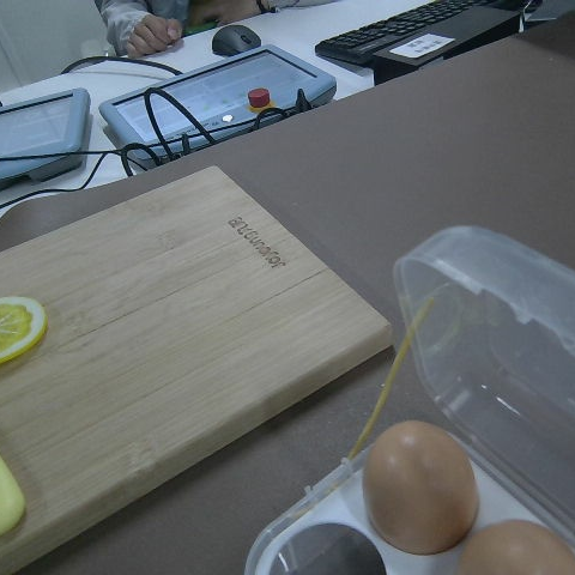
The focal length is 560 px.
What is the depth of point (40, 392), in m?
0.294
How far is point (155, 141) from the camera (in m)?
0.706
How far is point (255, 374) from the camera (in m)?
0.288
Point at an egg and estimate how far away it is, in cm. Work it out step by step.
Position in the image: (418, 484)
Edges: (364, 498), (473, 476)
Size in the image = sqrt((473 - 364)**2 + (498 - 476)**2) = 111 px
Real size ~ 4.0 cm
Depth = focal length * real size / size in the image = 560 * 4.0 / 111 = 20.2 cm
